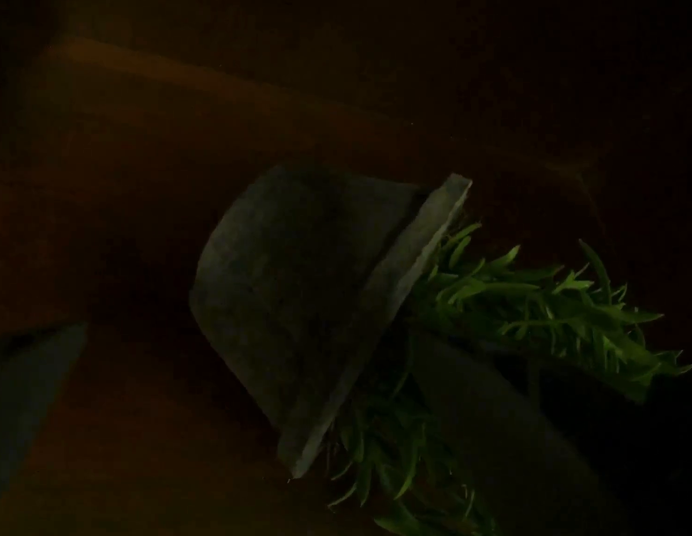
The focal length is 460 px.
greater camera distance (the spot at pixel x=339, y=42, the spot at pixel x=54, y=216):
spot at pixel x=339, y=42
greater camera distance (the spot at pixel x=249, y=518, the spot at pixel x=510, y=382):
spot at pixel x=249, y=518
greater camera distance (the spot at pixel x=204, y=64, the spot at pixel x=107, y=344):
spot at pixel x=204, y=64
the spot at pixel x=135, y=529 depth (from camera) (centimetres):
13.1
distance between the spot at pixel x=107, y=344 and the spot at pixel x=135, y=529 (centimetres):
6.0
